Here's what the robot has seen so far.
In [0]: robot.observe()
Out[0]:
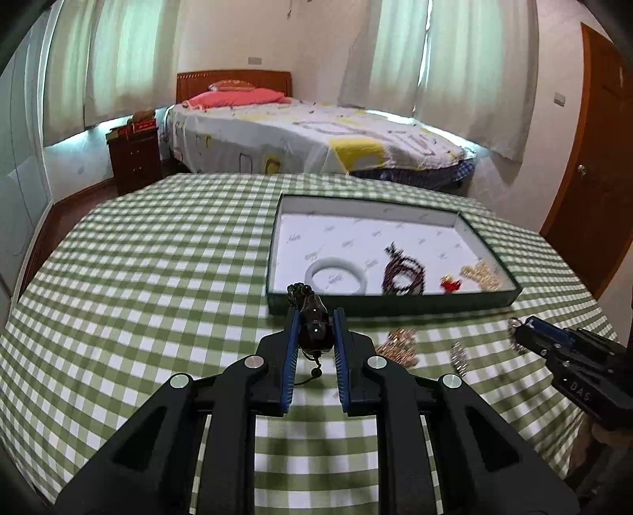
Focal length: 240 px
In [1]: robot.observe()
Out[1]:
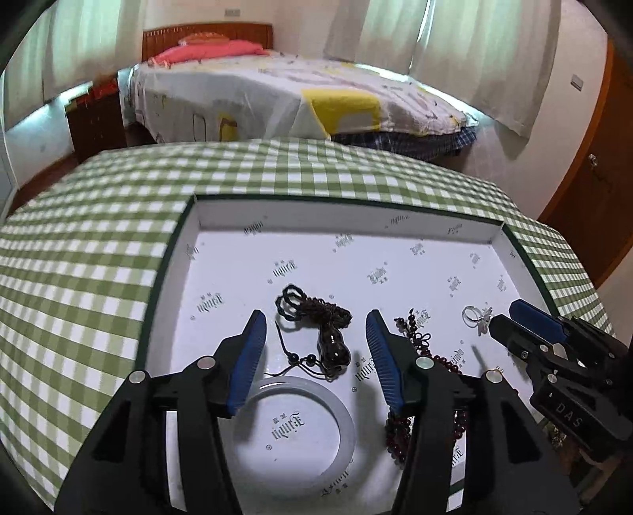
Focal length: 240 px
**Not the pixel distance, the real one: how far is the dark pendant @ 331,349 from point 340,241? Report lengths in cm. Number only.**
10.0

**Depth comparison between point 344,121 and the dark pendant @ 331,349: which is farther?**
point 344,121

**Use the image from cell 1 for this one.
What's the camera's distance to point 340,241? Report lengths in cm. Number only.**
20.6

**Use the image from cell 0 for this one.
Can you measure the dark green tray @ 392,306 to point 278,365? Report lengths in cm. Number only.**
18.1

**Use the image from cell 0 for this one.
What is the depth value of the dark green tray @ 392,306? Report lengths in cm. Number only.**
23.2

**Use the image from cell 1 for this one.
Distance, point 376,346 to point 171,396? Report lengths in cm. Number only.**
8.6

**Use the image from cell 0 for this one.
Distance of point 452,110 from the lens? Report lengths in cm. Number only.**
131.2

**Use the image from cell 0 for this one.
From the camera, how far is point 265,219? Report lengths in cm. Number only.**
37.3

